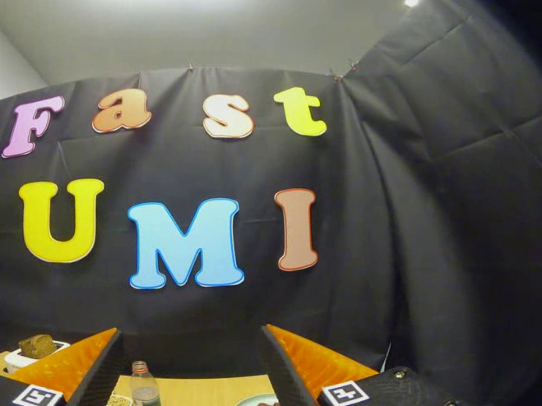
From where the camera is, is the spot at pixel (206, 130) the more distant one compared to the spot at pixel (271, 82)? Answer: no
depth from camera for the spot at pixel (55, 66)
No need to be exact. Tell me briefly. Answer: About 1861mm from the camera.
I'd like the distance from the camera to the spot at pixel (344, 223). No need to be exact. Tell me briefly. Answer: It's about 971mm away.
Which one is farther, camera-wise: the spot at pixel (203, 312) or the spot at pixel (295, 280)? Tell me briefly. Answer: That's the spot at pixel (295, 280).
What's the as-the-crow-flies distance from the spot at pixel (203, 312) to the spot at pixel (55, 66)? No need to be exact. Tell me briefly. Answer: Estimated: 3262mm.
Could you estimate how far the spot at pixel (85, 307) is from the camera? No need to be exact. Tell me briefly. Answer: I'd estimate 635mm.
